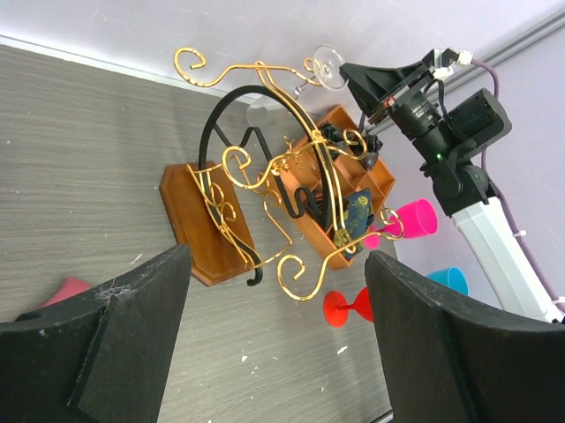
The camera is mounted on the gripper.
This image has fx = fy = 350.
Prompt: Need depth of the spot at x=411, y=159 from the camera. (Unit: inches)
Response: 38.1 in.

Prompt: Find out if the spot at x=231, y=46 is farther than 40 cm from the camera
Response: Yes.

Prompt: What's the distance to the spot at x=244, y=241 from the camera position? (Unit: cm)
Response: 63.0 cm.

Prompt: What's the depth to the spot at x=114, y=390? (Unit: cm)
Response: 8.2 cm.

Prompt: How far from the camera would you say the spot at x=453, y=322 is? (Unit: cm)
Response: 7.5 cm.

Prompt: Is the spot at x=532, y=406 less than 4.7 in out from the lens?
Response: Yes.

